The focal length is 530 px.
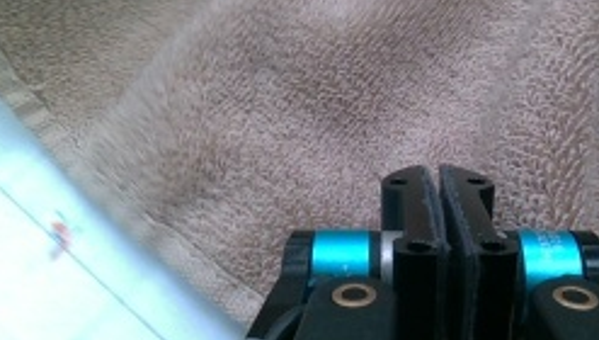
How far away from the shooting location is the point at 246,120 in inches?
4.61

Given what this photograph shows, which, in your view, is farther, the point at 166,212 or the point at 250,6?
the point at 250,6

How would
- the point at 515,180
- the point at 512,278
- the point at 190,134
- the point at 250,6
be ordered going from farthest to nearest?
the point at 250,6 → the point at 190,134 → the point at 515,180 → the point at 512,278

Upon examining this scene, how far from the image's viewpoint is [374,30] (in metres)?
0.127

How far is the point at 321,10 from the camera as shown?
13.3 cm

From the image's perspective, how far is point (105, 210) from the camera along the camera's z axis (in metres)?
0.116

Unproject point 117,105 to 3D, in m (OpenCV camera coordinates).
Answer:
(-0.040, -0.014, 0.127)

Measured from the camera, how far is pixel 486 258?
71 mm

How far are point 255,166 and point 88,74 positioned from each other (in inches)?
2.11

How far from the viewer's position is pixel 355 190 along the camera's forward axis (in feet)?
0.342

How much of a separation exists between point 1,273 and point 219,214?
0.059 meters

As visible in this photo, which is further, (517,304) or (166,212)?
(166,212)

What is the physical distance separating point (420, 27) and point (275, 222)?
63 mm

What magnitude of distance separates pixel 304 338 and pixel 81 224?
83 mm

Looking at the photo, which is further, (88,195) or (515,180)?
(88,195)

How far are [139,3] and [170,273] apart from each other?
8.0 cm

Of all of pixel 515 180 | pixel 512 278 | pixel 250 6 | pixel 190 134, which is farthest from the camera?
pixel 250 6

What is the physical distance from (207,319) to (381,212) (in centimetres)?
4.0

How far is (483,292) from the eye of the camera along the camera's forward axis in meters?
0.072

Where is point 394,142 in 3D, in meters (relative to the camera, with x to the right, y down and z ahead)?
(0.020, -0.006, 0.111)

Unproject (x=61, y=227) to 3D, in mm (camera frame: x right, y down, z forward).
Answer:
(-55, 14, 132)

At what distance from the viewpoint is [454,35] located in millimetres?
128

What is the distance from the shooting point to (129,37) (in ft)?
0.470
